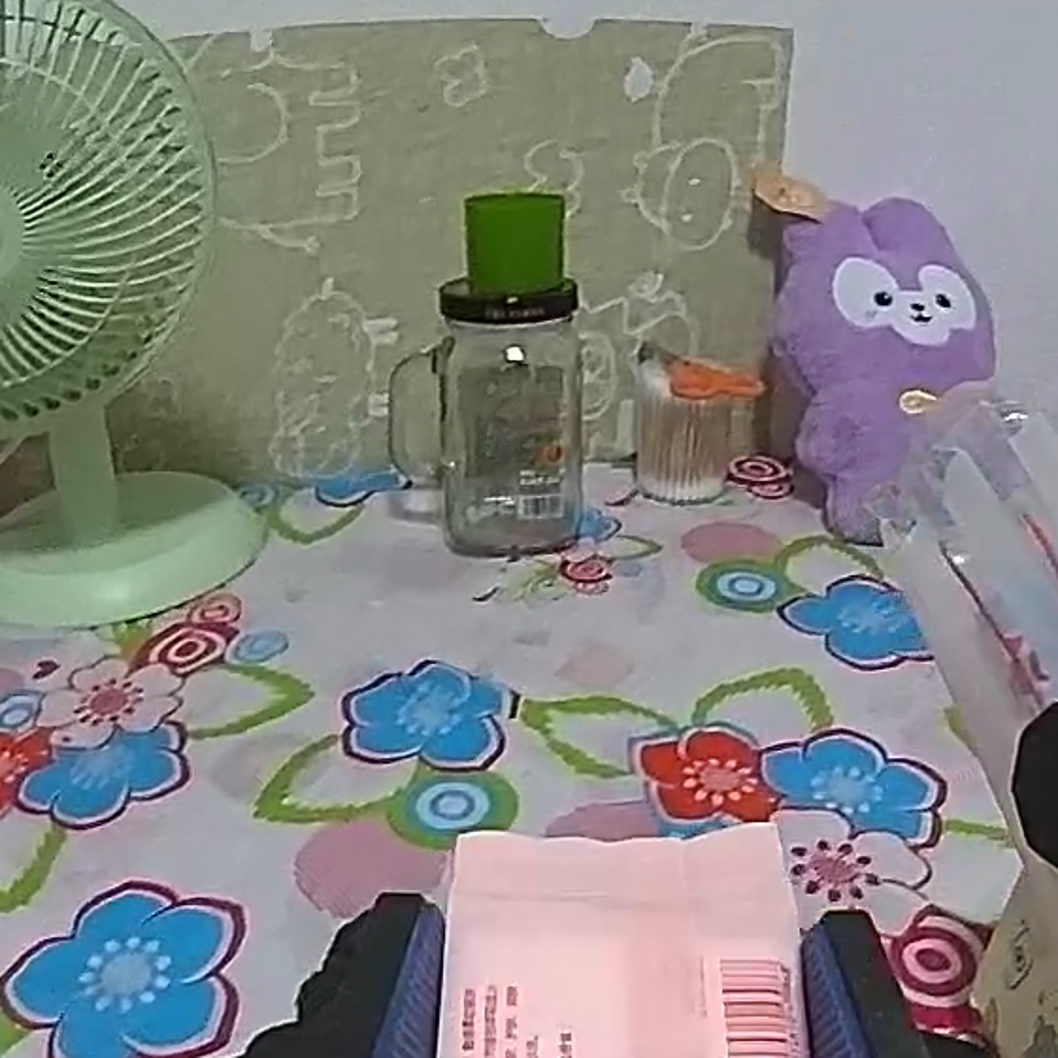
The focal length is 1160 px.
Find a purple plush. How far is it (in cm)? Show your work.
Location: (876, 340)
Endpoints: (766, 367), (994, 373)
Apparent size = √((994 - 766)² + (373 - 367)²) = 228 px
Physical size ≈ 13.6 cm
Depth = focal length · physical size / apparent size = 1160 · 13.6 / 228 = 69.2 cm
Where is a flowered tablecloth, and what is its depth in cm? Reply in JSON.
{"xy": [151, 745], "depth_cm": 45.5}
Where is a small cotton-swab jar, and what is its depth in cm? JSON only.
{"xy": [687, 436], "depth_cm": 66.9}
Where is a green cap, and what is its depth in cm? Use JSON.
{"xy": [517, 238], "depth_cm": 55.2}
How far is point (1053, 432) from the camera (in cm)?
15.2
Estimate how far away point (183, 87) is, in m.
0.428
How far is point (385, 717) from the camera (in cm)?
47.8
